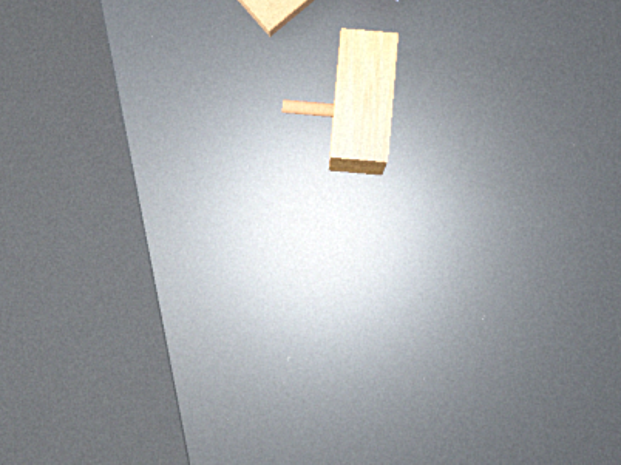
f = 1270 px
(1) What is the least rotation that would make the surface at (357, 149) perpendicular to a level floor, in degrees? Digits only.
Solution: 90
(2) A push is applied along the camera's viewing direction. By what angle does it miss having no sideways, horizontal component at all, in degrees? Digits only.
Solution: 6
